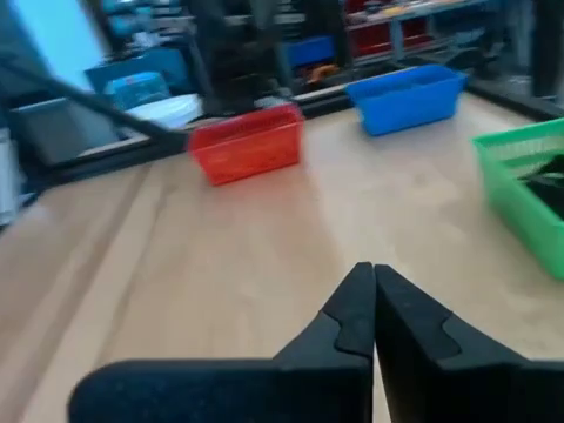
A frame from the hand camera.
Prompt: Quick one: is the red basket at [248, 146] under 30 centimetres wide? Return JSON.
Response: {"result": true}

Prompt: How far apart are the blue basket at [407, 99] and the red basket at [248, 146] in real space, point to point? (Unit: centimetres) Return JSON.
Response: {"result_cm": 22.4}

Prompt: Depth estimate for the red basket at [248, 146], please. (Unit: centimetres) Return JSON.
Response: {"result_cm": 48.6}

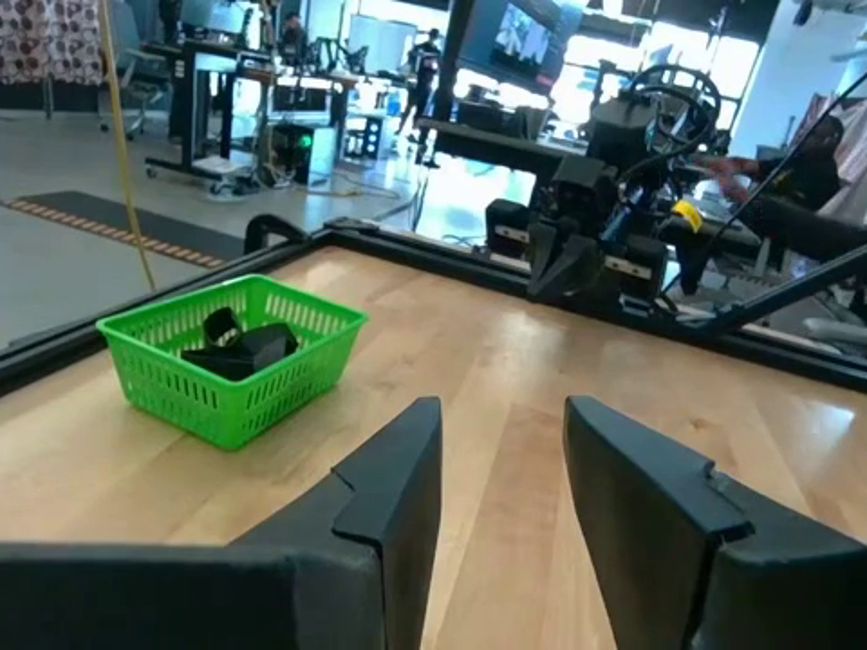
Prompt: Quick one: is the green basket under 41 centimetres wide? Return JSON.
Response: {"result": true}

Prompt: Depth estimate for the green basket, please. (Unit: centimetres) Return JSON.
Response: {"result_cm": 36.1}

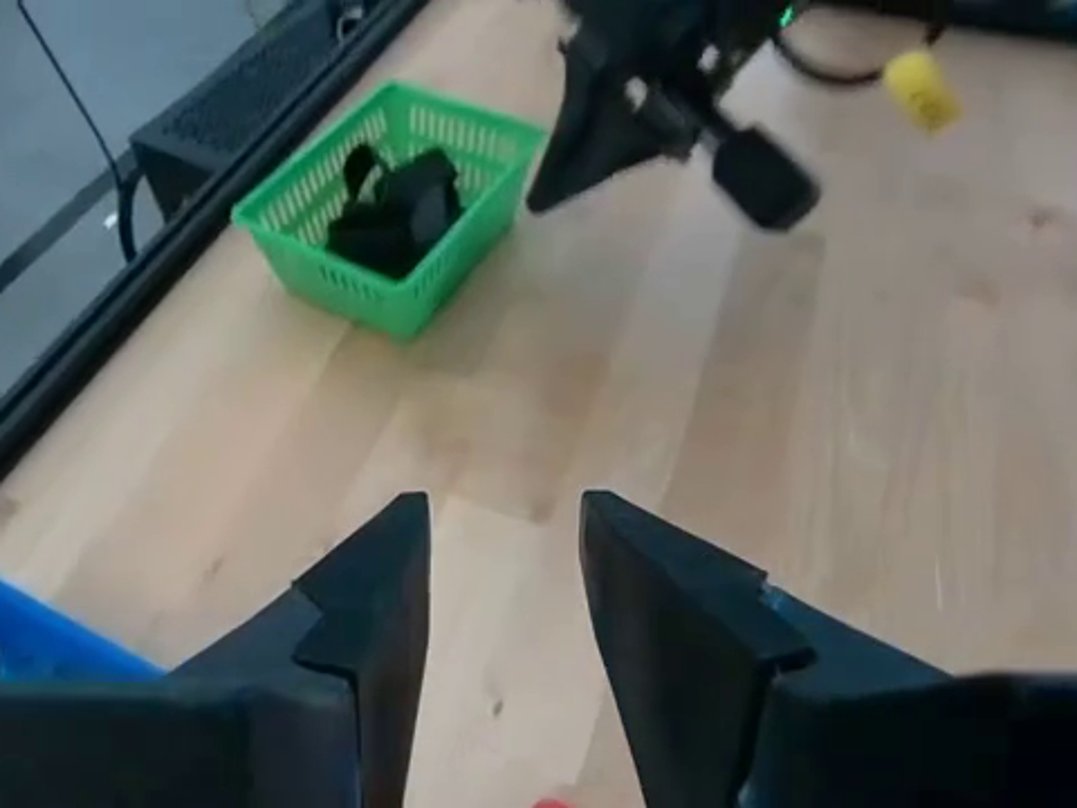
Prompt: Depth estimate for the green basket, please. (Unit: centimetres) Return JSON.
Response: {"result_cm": 46.0}

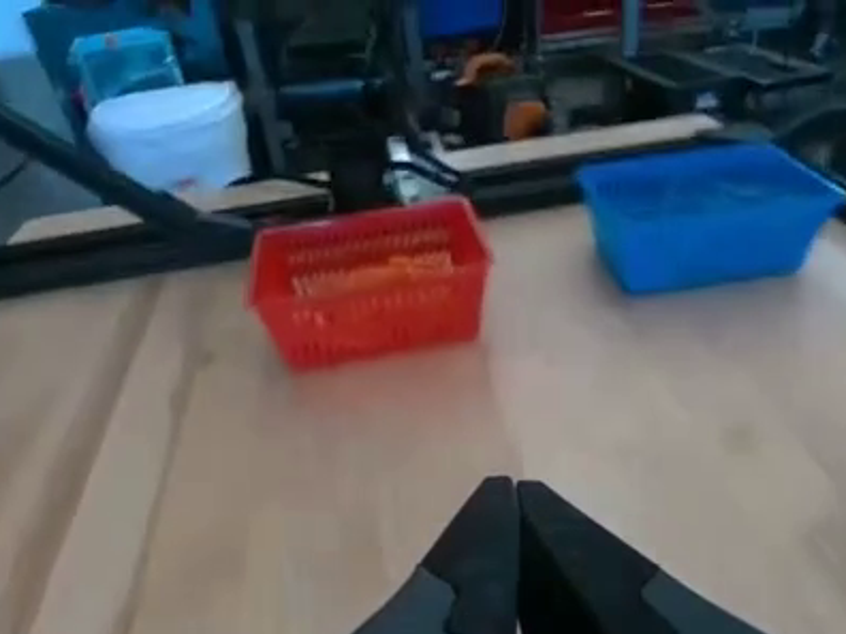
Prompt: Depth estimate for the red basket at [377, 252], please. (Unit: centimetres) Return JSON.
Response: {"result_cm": 51.1}

